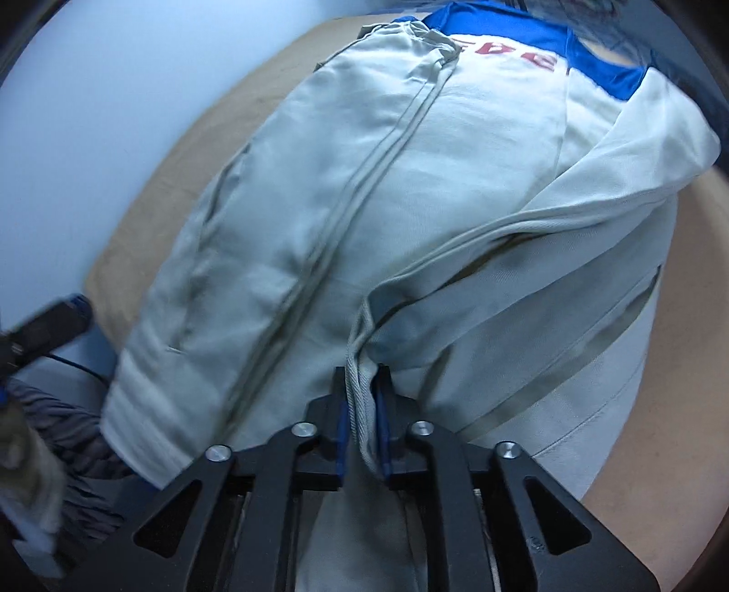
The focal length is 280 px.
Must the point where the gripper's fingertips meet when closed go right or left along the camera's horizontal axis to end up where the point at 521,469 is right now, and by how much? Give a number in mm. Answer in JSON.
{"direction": "right", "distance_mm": 43}

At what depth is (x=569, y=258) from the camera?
107mm

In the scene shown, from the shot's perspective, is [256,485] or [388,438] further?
[388,438]

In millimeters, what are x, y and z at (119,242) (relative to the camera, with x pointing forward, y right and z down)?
(294, -349, -86)

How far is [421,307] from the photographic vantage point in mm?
119

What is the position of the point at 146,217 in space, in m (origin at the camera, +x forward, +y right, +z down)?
(0.283, -0.282, -0.111)

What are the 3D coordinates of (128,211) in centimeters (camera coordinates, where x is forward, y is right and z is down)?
(32.2, -37.0, -14.3)

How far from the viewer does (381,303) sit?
4.67 inches

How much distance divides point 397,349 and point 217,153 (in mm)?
314

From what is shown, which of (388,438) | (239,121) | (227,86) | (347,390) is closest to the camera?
(388,438)

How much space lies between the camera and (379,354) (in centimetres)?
11.9

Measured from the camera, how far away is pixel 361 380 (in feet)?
0.340

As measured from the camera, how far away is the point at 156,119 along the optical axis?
1.029 ft

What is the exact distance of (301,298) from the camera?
0.478 feet

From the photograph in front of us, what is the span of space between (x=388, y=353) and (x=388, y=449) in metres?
0.050

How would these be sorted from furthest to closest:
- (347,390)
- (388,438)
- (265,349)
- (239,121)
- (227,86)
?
(227,86)
(239,121)
(265,349)
(347,390)
(388,438)

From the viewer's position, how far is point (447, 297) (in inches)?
4.61

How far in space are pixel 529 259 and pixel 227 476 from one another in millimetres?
141

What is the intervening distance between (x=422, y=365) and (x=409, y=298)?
1.19 inches

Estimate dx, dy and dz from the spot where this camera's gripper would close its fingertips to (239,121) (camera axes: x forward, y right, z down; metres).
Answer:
(0.162, -0.158, -0.272)

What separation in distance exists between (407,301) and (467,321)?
0.092 ft

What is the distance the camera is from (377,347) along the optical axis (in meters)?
0.119

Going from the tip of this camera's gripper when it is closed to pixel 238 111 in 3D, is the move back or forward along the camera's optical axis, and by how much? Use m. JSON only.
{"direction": "forward", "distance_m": 0.178}

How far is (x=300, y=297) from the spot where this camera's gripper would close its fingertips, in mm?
52

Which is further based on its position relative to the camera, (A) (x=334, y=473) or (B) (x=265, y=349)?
(B) (x=265, y=349)

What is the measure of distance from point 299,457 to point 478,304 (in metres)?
0.092

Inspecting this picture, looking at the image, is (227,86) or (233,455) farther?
(227,86)
